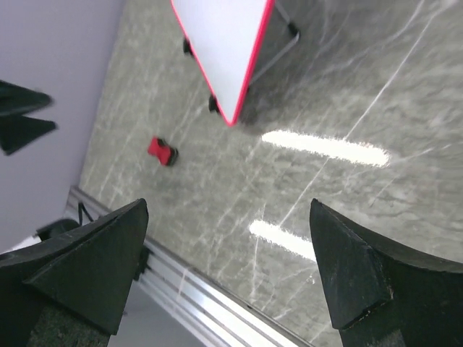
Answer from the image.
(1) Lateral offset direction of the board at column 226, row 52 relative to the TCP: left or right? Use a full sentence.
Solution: The side of the gripper that the board at column 226, row 52 is on is the left.
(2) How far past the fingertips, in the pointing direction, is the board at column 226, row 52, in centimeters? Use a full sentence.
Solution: Projected onto the approach axis, the distance from the fingertips to the board at column 226, row 52 comes to 30.3 cm.
